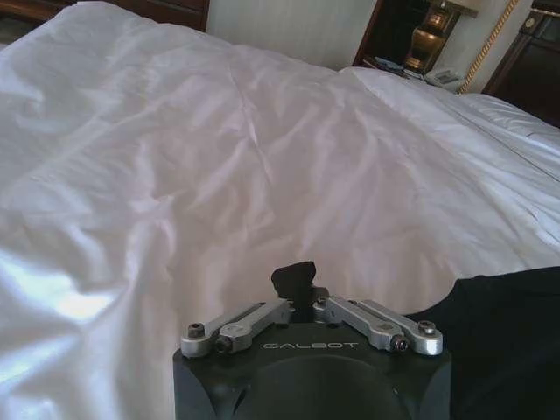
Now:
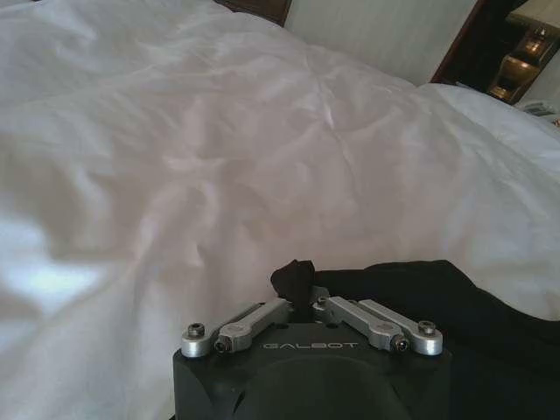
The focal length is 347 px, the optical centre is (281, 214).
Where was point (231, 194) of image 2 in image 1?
[182, 223]
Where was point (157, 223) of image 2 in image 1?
[136, 256]
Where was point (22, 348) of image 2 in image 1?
[80, 345]
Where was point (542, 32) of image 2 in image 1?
[442, 5]
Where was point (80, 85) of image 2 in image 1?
[48, 152]
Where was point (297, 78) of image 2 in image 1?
[223, 96]
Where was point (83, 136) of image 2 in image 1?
[67, 199]
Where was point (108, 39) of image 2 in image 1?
[54, 95]
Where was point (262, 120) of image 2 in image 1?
[198, 150]
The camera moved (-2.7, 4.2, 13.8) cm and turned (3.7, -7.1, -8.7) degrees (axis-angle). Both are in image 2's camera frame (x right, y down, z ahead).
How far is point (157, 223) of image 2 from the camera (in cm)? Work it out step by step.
Match in image 1: (136, 256)
Lens distortion: small
With the camera's turn undone = (136, 256) rotated by (-3.7, 7.1, 8.7) degrees = (177, 258)
Shift in y = 258 − 223 = 35 px
Pixels from centre = 258 − 214 = 44 px
Depth = (focal length × move down − pixels from centre × move ahead) ÷ shift = (347 × 4.2 − 44 × 13.8) ÷ 35 = (1457.4 − 607.2) ÷ 35 = 850.2 ÷ 35 = 24.3 cm
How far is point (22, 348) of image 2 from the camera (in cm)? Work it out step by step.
Match in image 1: (80, 345)
Lens distortion: small
With the camera's turn undone = (80, 345) rotated by (-3.7, 7.1, 8.7) degrees = (112, 334)
Shift in x = 112 − 22 = 90 px
Pixels from centre = 112 − 281 = -169 px
Depth = (focal length × move right − pixels from centre × move ahead) ÷ shift = (347 × (-2.7) − (-169) × 13.8) ÷ 90 = (-936.9 − (-2332.2)) ÷ 90 = 1395.3 ÷ 90 = 15.5 cm
